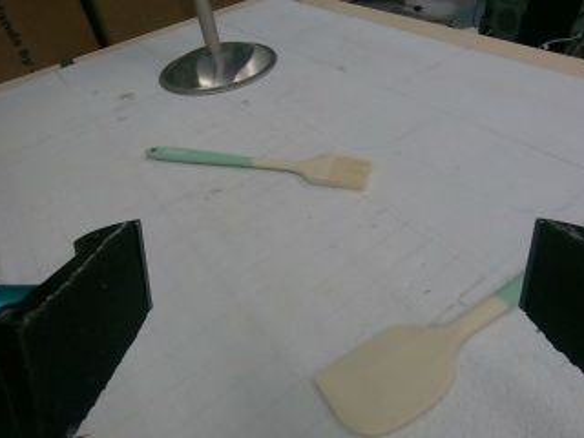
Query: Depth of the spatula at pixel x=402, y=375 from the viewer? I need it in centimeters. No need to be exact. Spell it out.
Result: Nineteen centimetres
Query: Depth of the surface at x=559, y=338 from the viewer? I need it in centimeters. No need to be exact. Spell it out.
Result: Eight centimetres
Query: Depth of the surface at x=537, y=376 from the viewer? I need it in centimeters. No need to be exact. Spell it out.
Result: Eighteen centimetres
